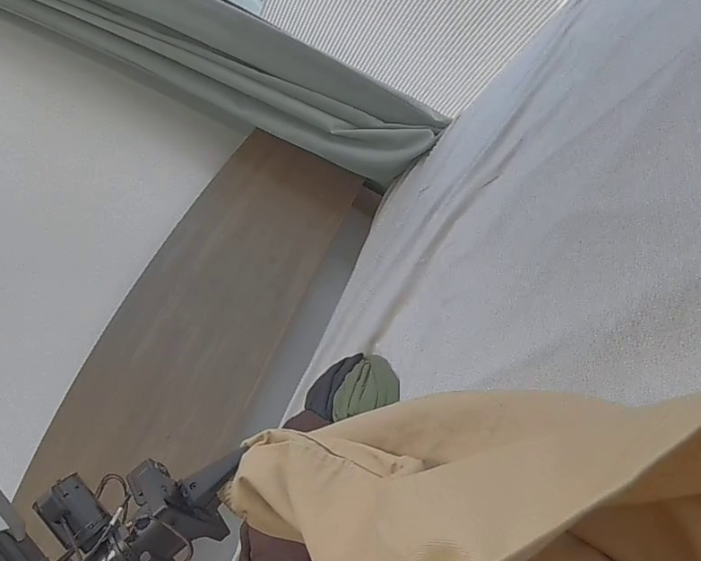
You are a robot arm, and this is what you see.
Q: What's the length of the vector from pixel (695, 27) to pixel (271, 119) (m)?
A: 1.182 metres
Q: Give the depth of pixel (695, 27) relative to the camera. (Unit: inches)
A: 14.1 inches
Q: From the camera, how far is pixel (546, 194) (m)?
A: 0.459 metres
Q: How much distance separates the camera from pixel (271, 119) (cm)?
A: 138.2 centimetres
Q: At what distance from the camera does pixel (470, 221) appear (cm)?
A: 63.7 centimetres
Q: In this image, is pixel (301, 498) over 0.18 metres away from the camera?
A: yep
